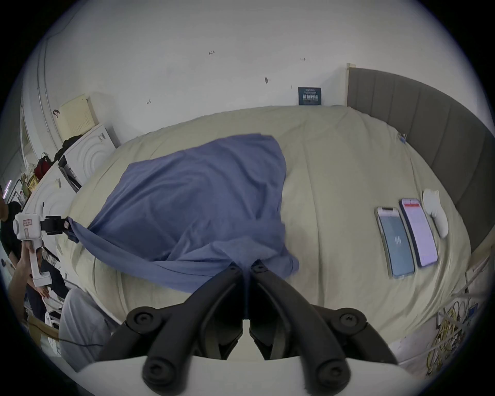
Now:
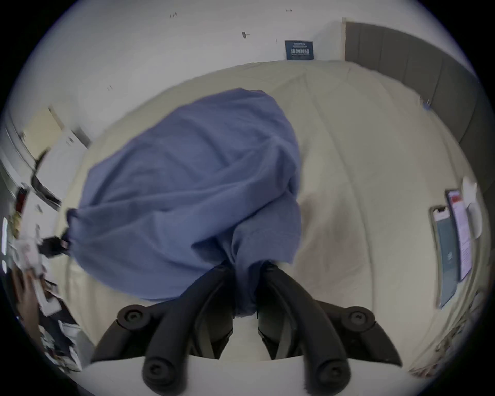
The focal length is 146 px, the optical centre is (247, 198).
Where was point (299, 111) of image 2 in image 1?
[292, 151]
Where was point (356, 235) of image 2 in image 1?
[309, 212]
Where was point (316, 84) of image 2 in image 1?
[310, 132]
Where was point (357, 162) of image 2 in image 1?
[319, 179]
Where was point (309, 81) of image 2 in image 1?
[306, 129]
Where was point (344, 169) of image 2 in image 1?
[309, 182]
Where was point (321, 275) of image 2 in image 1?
[288, 227]
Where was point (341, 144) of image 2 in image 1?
[312, 170]
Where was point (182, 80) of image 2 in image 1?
[212, 111]
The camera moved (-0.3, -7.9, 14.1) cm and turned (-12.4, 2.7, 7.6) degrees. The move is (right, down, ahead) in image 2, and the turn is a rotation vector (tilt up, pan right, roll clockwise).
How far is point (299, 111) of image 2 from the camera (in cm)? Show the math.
Match in image 1: (292, 151)
Lens distortion: too large to triangulate
Depth by eye ≈ 20.9 cm
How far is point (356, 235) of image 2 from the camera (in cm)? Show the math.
Match in image 1: (309, 212)
Lens distortion: too large to triangulate
Depth by eye ≈ 11.2 cm
